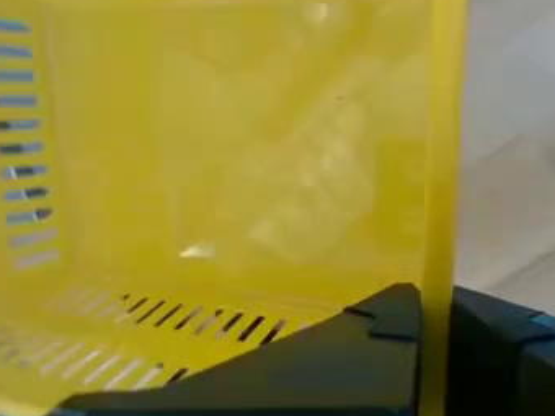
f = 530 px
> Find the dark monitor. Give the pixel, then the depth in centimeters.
I don't see any dark monitor in this image.
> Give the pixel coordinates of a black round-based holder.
I can't see the black round-based holder here.
